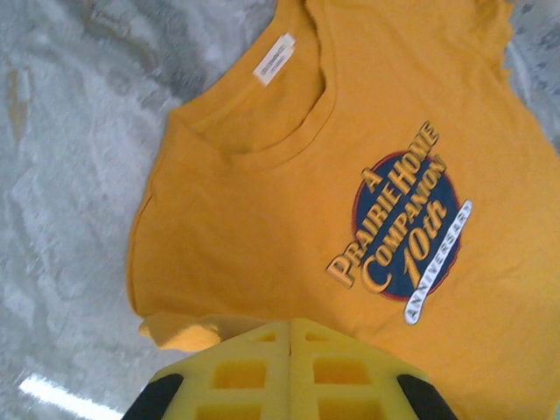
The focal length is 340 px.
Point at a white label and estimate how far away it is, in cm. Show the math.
Pixel: (281, 52)
Edge pixels: (259, 80), (292, 37)
Span in pixels = sqrt((292 - 259)**2 + (80 - 37)**2) = 54 px
Actual span ~ 4.7 cm
Depth = focal length * actual span / span in pixels = 340 * 4.7 / 54 = 29.6 cm
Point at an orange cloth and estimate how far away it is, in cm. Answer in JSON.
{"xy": [370, 194], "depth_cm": 34.1}
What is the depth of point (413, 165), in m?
0.37
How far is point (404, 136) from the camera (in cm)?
36.2
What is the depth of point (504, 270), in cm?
43.8
